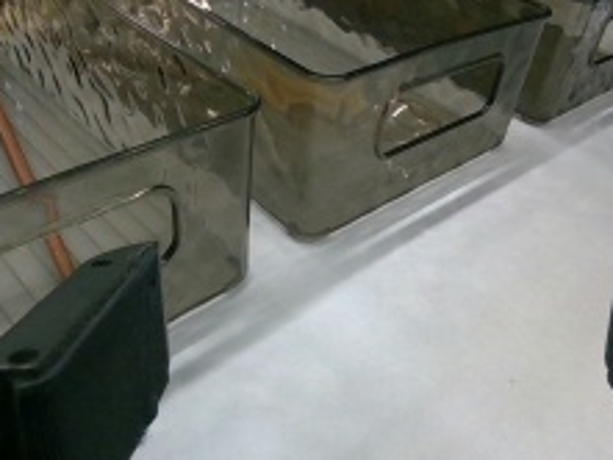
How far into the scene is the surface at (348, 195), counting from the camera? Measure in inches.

around 9.9 in

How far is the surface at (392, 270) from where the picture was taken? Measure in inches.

around 9.8 in

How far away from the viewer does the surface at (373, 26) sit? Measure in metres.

around 0.379 m

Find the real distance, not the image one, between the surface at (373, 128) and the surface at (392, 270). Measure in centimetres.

around 5.8 cm

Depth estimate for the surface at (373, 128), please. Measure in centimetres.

around 23.8 cm

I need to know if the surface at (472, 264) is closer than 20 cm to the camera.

no

